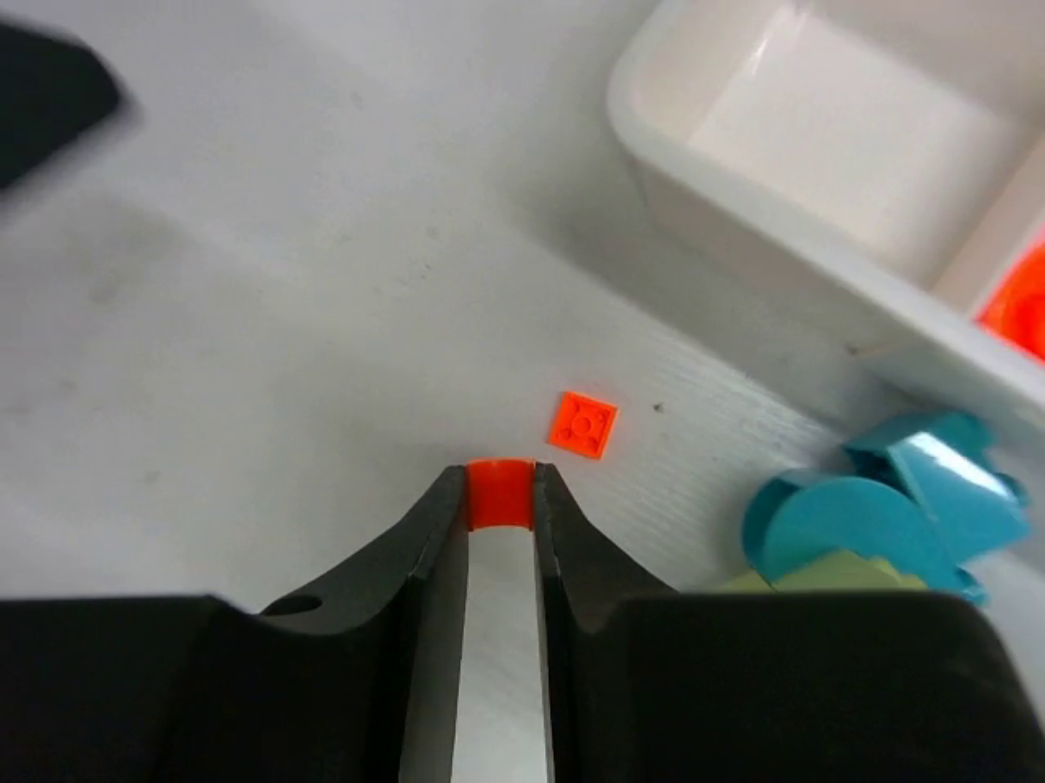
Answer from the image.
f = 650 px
the small orange-red lego at (582, 424) depth from viewpoint - 18.9 cm
estimated width of the small orange-red lego at (582, 424) - 1.7 cm
